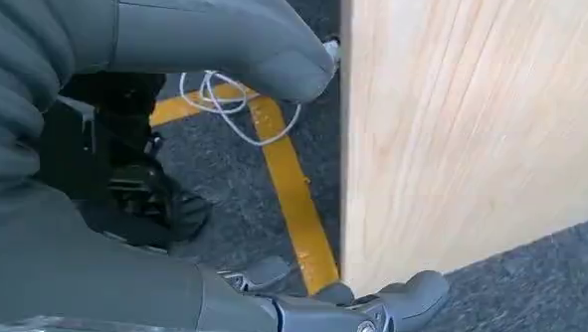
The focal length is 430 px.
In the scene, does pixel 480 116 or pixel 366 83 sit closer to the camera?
pixel 366 83

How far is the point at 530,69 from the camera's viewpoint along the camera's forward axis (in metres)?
0.275

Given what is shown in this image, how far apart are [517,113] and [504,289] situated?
0.474 m

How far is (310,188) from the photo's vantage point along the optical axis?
0.819 metres

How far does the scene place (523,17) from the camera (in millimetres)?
231

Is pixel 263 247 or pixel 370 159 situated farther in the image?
pixel 263 247

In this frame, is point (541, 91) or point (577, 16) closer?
point (577, 16)

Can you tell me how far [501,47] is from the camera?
24.8 cm

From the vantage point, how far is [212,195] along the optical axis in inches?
32.50

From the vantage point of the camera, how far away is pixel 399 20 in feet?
0.686

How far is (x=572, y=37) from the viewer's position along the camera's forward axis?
259mm

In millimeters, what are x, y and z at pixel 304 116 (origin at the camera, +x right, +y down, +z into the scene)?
(25, -102, 897)

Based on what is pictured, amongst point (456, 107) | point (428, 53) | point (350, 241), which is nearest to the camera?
point (428, 53)

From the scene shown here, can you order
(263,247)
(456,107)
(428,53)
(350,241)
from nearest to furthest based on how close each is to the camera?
1. (428,53)
2. (456,107)
3. (350,241)
4. (263,247)

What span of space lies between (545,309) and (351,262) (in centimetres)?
39.7

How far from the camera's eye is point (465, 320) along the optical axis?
2.191ft

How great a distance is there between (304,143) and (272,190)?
0.390 ft

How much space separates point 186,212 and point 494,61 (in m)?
0.630

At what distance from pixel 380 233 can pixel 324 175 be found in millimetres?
383

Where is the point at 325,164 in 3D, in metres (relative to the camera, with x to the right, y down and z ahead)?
(0.064, -0.003, 0.840)

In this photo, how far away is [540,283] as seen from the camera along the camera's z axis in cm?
68.2

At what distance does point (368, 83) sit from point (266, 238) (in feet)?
1.870

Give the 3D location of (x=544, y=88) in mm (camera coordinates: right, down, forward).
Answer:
(185, -57, 301)
